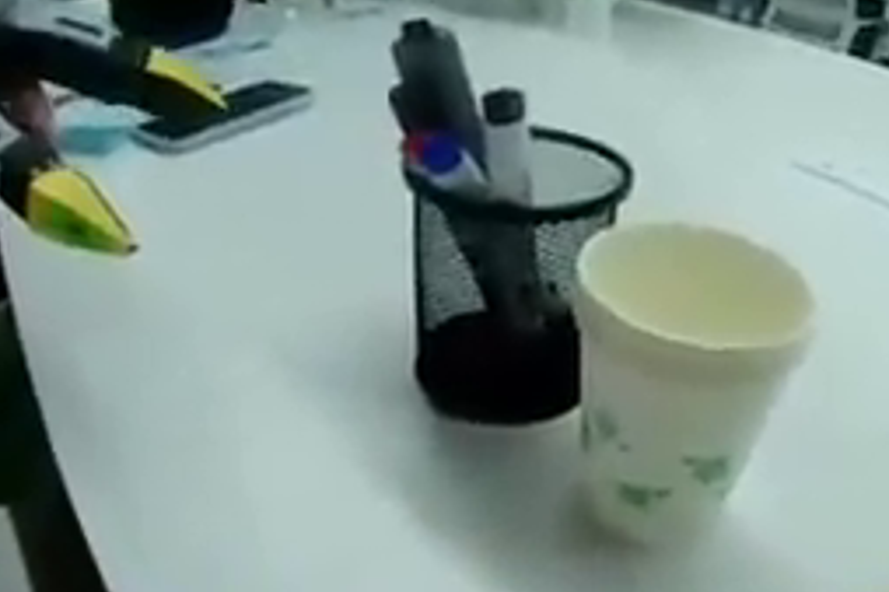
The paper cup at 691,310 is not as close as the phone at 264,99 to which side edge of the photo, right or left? left
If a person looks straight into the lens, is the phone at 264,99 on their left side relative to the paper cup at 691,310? no
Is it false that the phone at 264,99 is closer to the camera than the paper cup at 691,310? yes
